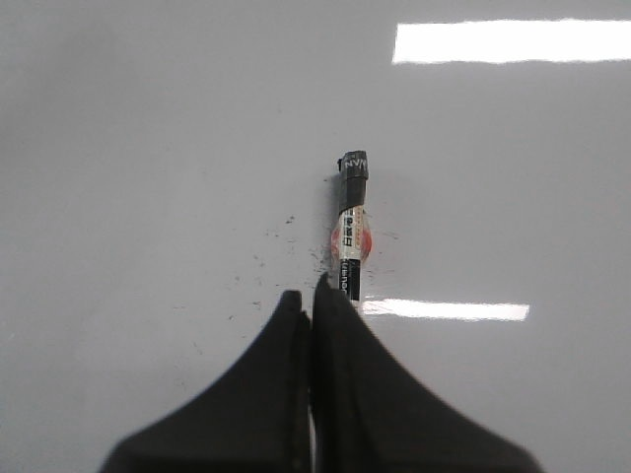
i need the depth for the black marker at (x=350, y=222)
[A] 0.158 m
[B] 0.338 m

[B]

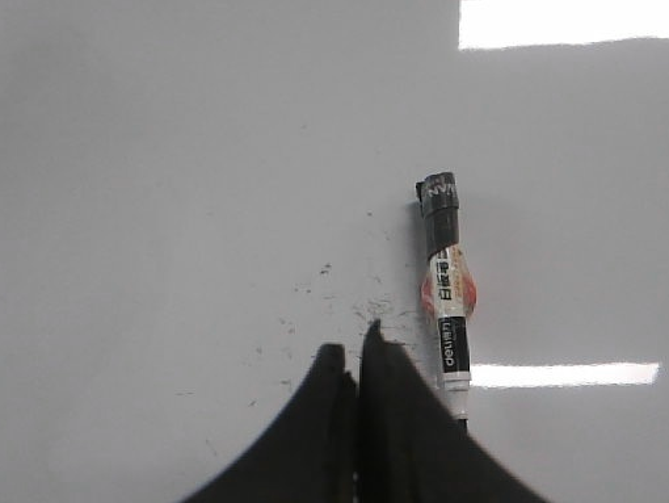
i need the depth for point (x=426, y=97)
[A] 0.390 m
[B] 0.824 m

[A]

